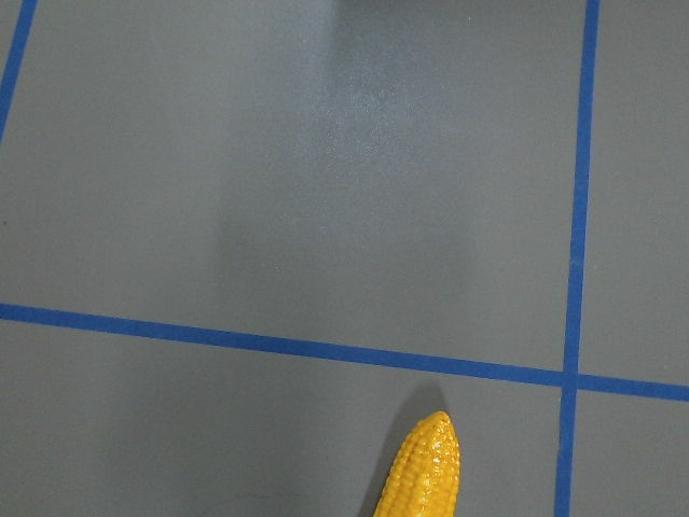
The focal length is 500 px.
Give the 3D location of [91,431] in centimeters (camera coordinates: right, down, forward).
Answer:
(-15.8, 10.8, 31.1)

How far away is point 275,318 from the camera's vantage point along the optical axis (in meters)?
0.325

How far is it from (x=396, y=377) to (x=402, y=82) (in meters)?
0.204

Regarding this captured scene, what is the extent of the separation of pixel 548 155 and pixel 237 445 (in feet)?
0.936

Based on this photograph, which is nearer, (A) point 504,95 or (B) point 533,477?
(B) point 533,477

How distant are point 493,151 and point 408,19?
0.113 metres

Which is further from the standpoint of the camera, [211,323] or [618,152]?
[618,152]

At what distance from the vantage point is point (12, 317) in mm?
317

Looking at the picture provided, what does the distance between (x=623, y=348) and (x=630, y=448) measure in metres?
0.065

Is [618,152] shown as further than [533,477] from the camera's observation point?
Yes

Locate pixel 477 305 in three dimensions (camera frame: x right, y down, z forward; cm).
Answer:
(8.9, 3.1, 33.2)

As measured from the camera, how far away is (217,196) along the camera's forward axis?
33.4 cm

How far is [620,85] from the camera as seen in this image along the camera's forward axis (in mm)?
357

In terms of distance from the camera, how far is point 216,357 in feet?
1.050

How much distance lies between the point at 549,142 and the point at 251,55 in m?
0.218

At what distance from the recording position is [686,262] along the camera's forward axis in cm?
34.2

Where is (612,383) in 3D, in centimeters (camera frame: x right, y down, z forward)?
(17.8, 8.3, 32.9)

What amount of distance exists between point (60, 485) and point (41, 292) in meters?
0.121

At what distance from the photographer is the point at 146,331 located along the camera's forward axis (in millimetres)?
320

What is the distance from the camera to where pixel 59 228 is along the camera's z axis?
0.326 meters

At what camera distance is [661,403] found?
32.9 cm
